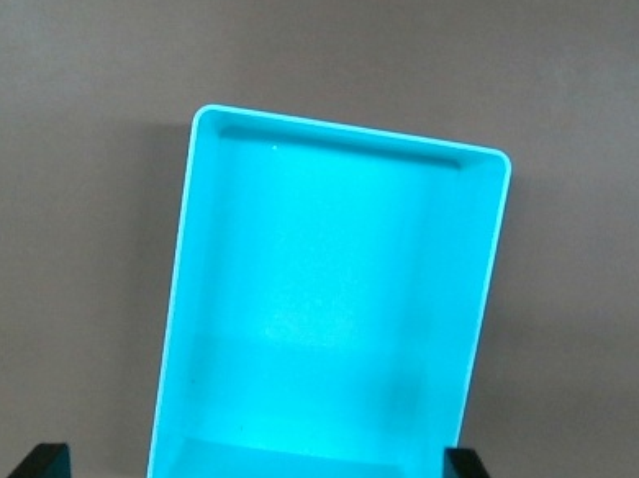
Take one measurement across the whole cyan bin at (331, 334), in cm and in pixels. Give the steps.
Physical size ≈ 24.1 cm
Edge pixels: (170, 303), (478, 347)
Size in pixels = sqrt((478 - 170)^2 + (347 - 303)^2) = 311 px
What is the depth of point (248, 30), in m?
0.55
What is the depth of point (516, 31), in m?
0.56
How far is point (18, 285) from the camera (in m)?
0.57
